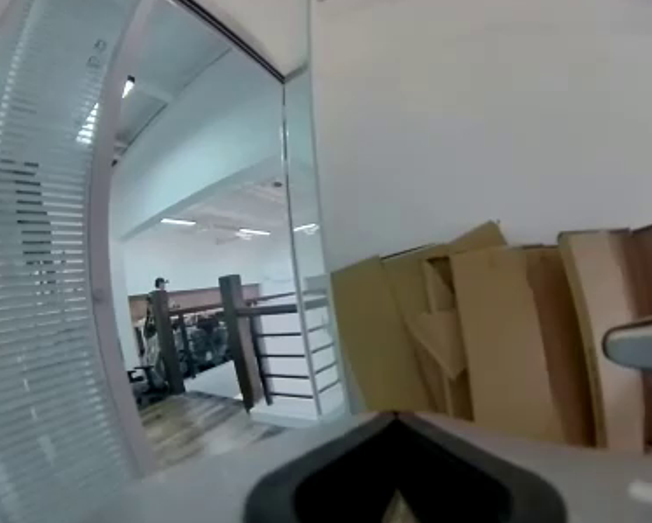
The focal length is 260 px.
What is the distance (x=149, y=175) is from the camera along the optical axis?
278.7 centimetres

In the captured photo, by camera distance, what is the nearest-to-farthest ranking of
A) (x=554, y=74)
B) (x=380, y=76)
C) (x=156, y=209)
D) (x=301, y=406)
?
(x=554, y=74), (x=380, y=76), (x=301, y=406), (x=156, y=209)

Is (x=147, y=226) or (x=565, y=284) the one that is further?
(x=147, y=226)

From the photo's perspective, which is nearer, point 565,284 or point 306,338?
point 565,284

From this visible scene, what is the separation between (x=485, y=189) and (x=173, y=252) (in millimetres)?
3939

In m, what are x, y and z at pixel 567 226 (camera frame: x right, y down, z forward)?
(1.061, -0.181, 0.872)

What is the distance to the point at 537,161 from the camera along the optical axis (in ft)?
3.112

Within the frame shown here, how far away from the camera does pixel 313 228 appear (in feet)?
4.555

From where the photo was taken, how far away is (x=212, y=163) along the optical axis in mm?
2267

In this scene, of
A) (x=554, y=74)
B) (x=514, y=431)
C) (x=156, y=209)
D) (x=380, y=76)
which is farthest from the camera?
(x=156, y=209)

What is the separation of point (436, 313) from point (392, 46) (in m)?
1.627

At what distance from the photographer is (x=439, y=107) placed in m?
1.197

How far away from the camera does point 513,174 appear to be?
1.004 meters

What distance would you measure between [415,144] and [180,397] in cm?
314.3

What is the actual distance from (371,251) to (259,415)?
1614mm

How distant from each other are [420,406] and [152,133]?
3.744 metres

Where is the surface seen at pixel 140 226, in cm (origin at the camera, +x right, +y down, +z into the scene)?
(-217.9, -42.6, 290.1)

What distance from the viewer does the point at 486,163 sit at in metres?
1.066

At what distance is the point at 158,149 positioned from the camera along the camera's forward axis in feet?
8.962

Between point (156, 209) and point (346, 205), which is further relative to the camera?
point (156, 209)

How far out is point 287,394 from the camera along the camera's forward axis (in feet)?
6.377

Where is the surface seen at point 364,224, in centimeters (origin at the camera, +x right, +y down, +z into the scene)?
(19.4, -19.1, 133.9)

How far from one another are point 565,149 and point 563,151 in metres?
0.014
